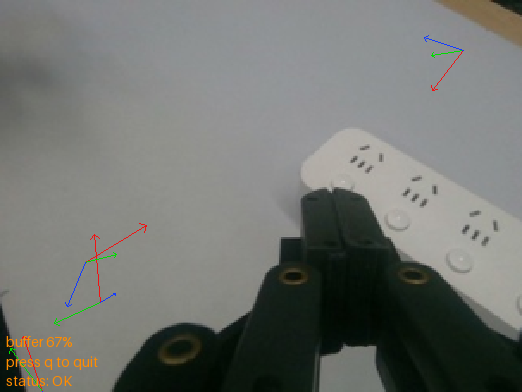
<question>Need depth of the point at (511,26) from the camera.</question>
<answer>380 millimeters</answer>
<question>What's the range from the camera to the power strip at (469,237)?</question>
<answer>200 millimeters</answer>
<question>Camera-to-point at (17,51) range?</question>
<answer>380 millimeters</answer>
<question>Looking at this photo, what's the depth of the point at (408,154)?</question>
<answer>279 millimeters</answer>
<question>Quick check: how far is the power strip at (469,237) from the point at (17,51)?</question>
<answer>445 millimeters</answer>
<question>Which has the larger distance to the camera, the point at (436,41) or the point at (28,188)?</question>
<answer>The point at (436,41)</answer>
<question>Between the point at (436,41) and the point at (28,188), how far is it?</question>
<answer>406 millimeters</answer>
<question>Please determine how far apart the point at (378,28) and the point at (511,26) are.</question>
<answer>155 millimeters</answer>
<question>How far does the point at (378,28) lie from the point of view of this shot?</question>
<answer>385 millimeters</answer>
